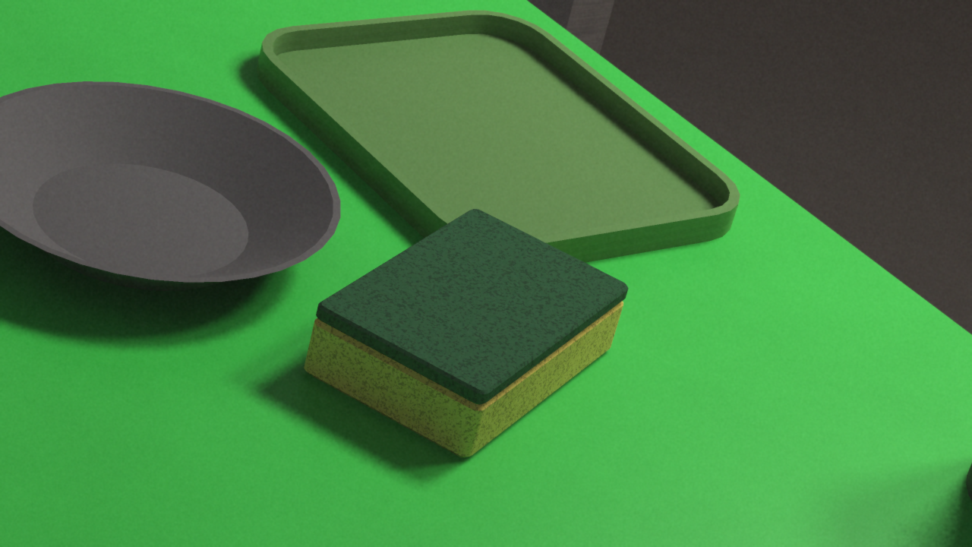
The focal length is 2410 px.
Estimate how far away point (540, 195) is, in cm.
101.5
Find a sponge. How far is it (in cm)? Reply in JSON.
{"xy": [465, 330], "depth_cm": 85.7}
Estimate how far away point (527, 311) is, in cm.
87.9
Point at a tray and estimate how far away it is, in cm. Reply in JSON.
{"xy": [496, 131], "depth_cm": 105.6}
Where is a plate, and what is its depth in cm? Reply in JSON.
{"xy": [158, 186], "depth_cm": 94.7}
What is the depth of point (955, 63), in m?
2.864
